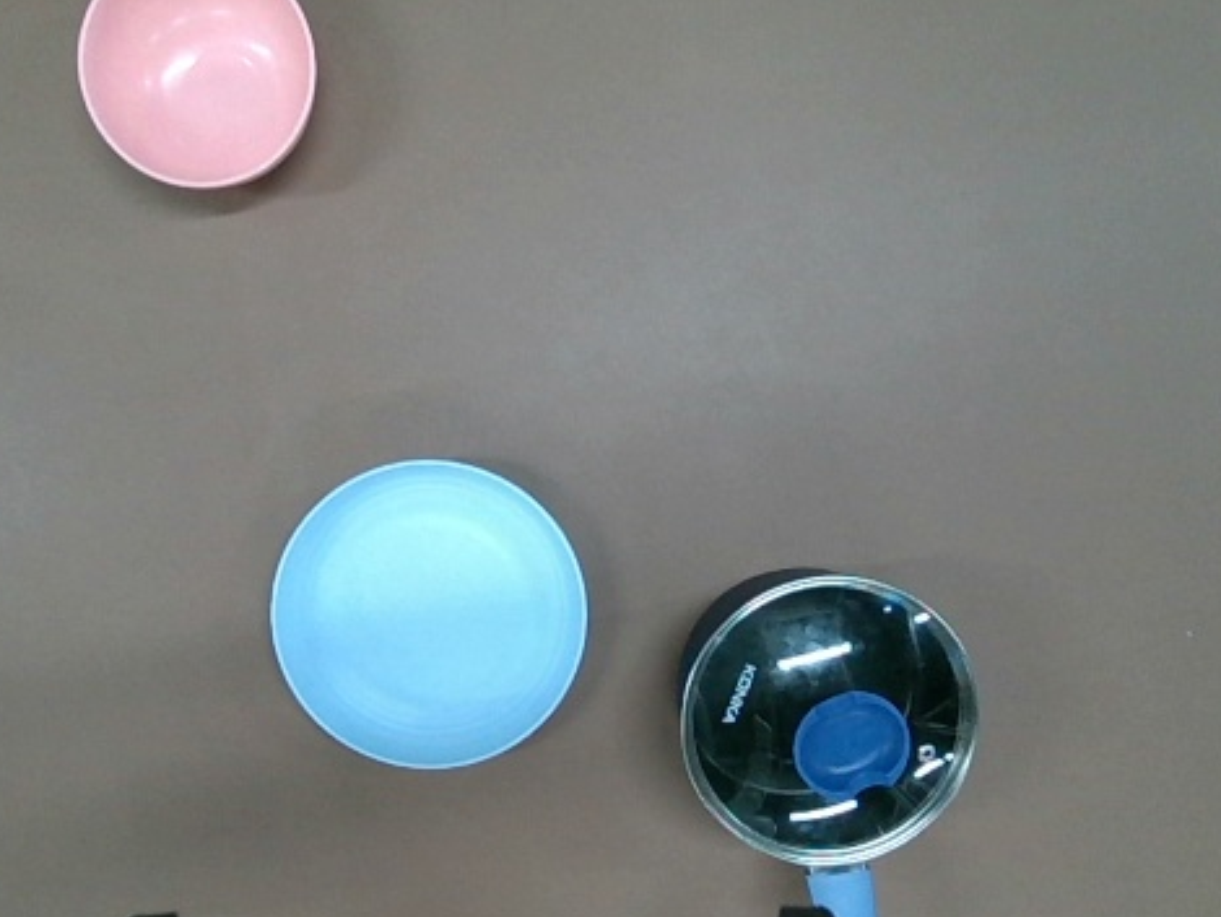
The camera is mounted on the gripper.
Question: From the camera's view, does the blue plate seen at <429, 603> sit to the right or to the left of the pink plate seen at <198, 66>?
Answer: right

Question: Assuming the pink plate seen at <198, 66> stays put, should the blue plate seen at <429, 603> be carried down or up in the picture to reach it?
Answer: up

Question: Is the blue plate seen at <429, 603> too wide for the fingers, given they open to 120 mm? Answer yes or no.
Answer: yes

